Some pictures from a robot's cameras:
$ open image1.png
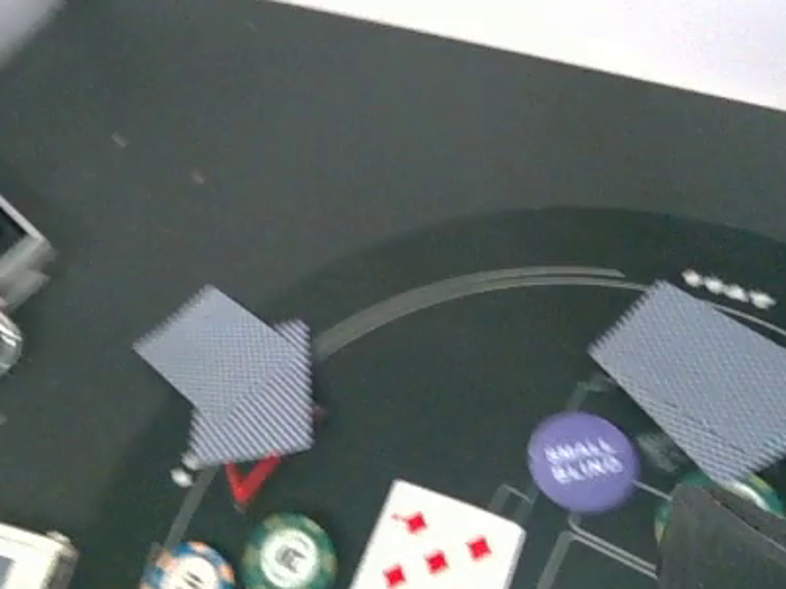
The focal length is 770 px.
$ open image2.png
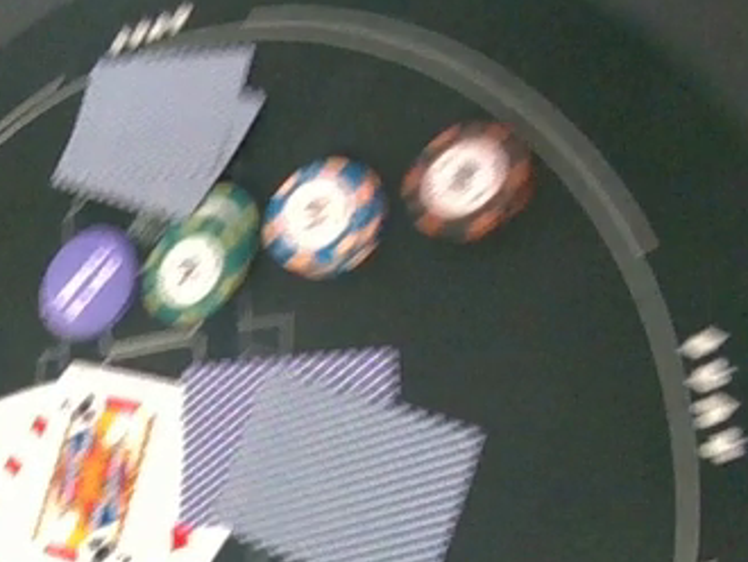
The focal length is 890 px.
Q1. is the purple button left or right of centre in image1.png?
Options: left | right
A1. right

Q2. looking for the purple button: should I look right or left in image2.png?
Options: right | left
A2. left

